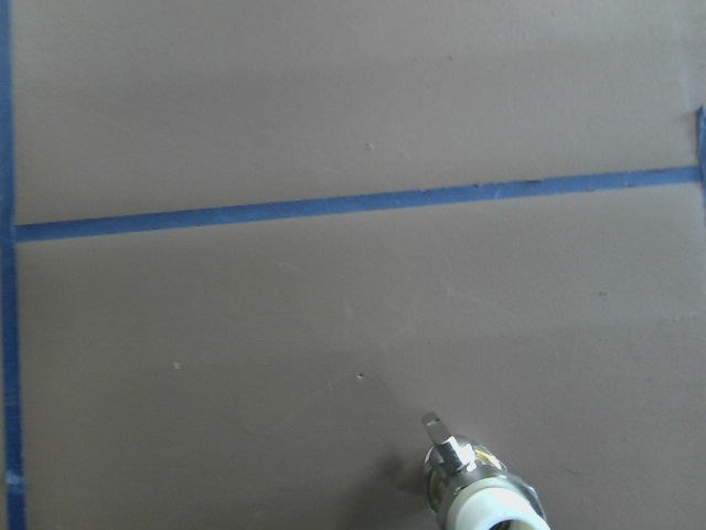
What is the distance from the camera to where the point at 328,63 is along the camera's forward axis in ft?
0.990

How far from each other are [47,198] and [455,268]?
0.235m

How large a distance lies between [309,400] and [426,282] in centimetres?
9.3

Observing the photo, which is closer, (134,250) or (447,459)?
(447,459)

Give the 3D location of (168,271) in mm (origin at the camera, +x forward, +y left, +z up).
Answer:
(289, 104, -2)

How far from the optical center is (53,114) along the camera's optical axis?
0.296m

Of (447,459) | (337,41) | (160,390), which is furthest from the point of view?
(337,41)

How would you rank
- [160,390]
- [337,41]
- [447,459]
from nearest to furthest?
[447,459] < [160,390] < [337,41]

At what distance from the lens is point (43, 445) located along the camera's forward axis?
0.279 m

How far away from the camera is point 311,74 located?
0.988 feet

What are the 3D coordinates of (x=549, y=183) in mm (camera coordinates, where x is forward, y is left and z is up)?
(297, -114, 49)

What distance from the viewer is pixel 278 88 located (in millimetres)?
300

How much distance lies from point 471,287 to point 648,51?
0.179 meters

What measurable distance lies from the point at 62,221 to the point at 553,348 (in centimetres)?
28.7

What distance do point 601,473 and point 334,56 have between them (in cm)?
28.1

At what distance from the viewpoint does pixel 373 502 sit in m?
0.279

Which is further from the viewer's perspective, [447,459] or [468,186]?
[468,186]

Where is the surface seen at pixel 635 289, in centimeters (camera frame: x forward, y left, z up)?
(29.3, -16.1, -1.2)

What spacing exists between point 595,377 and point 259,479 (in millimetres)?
195

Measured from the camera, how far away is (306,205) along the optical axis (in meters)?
0.294

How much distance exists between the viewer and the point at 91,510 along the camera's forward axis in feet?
0.907

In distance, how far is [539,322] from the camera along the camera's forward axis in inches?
11.42

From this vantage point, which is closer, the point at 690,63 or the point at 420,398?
the point at 420,398
